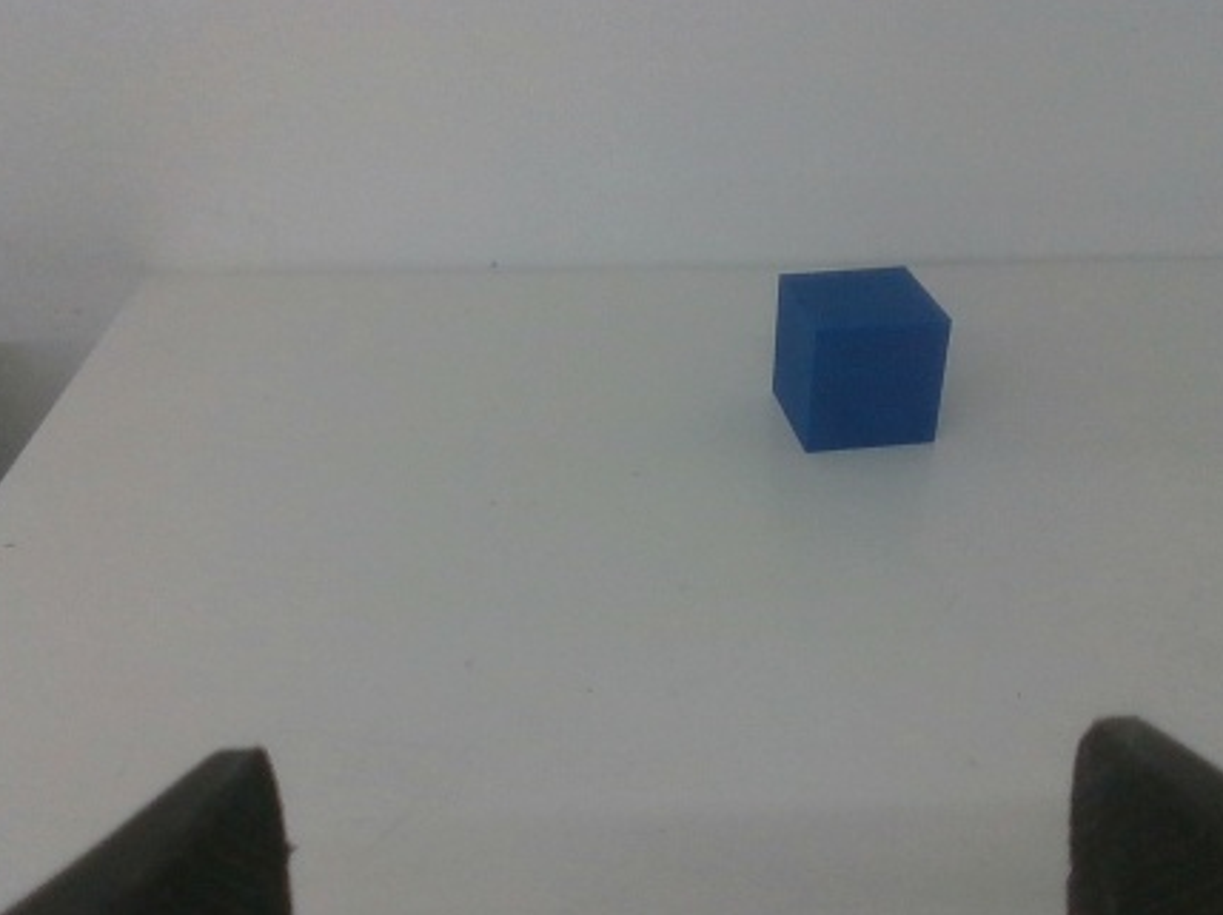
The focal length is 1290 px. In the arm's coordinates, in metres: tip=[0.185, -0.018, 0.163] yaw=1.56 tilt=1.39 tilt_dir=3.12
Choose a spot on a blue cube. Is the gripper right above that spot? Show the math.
Blue cube: pixel (859, 357)
Going straight down, the gripper lands: below the image
Gap right in the image ≈ 0.077 m
Gap up in the image ≈ 0.335 m
Image right, in the arm's axes = (cos(yaw), sin(yaw)) = (cos(1.56), sin(1.56)) = (0.011, 1.000)
Image up, in the arm's axes = (-sin(yaw), cos(yaw)) = (-1.000, 0.011)
Move = gap right * image right + gap up * image up = 0.077 * (0.011, 1.000) + 0.335 * (-1.000, 0.011) = (-0.334, 0.081) m
Target = tip + move = (0.185, -0.018) + (-0.334, 0.081) = (-0.149, 0.063) m
Length of the move = sqrt((-0.334)^2 + 0.081^2) = 0.344 m
Lined up (within 0.02 m)? 0.344 >= 0.02, so no
